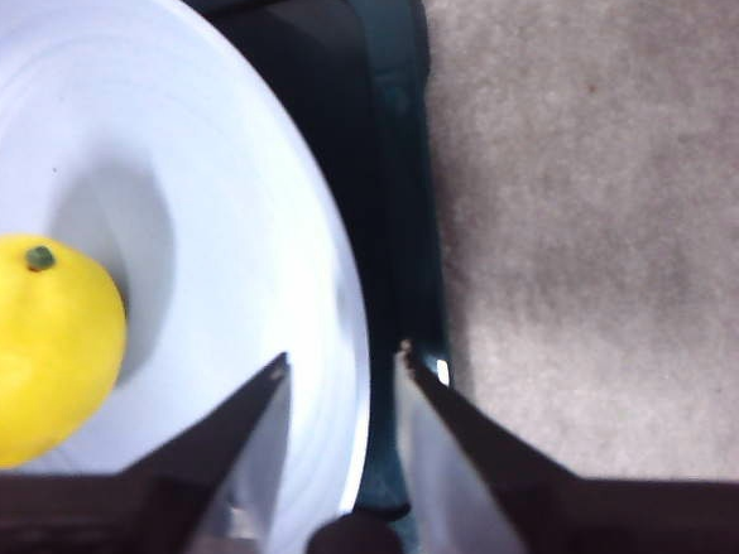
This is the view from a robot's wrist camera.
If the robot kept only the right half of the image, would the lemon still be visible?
no

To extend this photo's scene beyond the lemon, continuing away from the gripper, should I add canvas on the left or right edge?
left

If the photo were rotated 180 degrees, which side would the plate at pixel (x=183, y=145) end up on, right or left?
right

